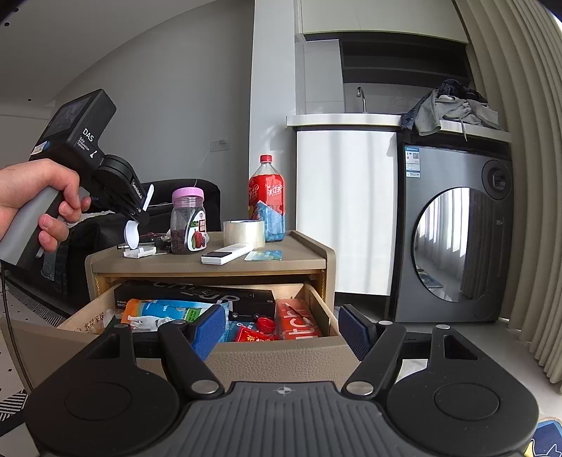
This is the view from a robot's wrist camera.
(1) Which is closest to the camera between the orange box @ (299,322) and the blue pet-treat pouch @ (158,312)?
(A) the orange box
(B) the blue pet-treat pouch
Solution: B
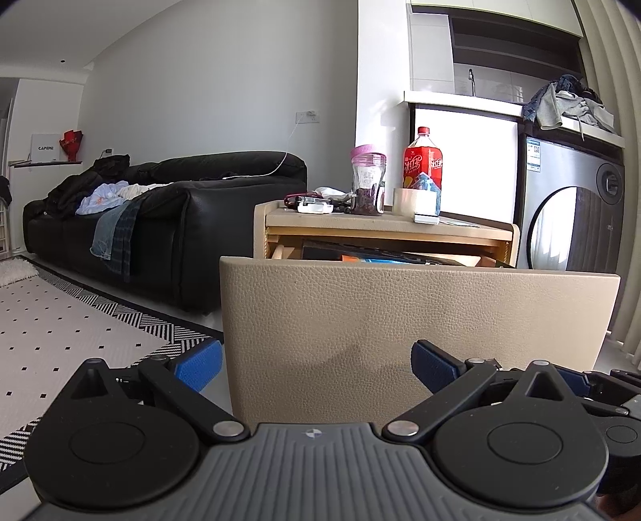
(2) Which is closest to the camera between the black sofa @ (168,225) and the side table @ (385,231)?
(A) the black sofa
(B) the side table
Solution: B
